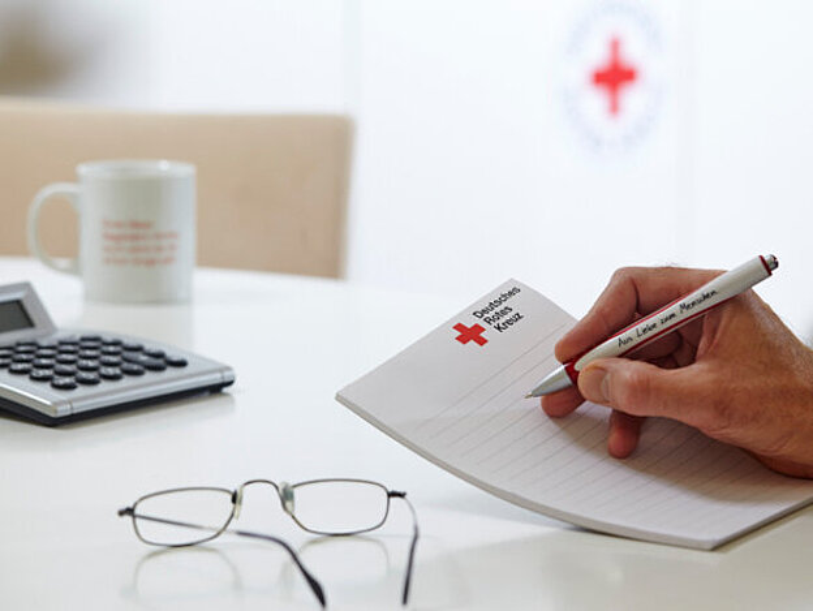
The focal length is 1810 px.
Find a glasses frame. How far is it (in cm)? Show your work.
Pixel: (288, 510)
Endpoints: (119, 510), (418, 536)
Size in pixels = √((418 − 119)² + (536 − 510)²) = 300 px
Real size ≈ 13.5 cm
Distance = focal length × real size / size in pixels = 1810 × 13.5 / 300 = 81.5 cm
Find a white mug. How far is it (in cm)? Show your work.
Pixel: (128, 229)
Endpoints: (39, 190), (193, 258)
Size in pixels = √((193 − 39)² + (258 − 190)²) = 168 px
Real size ≈ 13.1 cm
Distance = focal length × real size / size in pixels = 1810 × 13.1 / 168 = 141.1 cm
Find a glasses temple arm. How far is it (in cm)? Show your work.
Pixel: (241, 533)
Endpoints: (119, 510), (322, 588)
Size in pixels = √((322 − 119)² + (588 − 510)²) = 217 px
Real size ≈ 8.9 cm
Distance = focal length × real size / size in pixels = 1810 × 8.9 / 217 = 74.2 cm
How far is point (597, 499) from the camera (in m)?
0.844
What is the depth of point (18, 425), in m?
0.995
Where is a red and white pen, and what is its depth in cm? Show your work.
Pixel: (663, 322)
Endpoints: (525, 395), (775, 259)
Size in pixels = √((775 − 525)² + (395 − 259)²) = 285 px
Real size ≈ 14.0 cm
Distance = focal length × real size / size in pixels = 1810 × 14.0 / 285 = 88.9 cm
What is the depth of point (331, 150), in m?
1.857
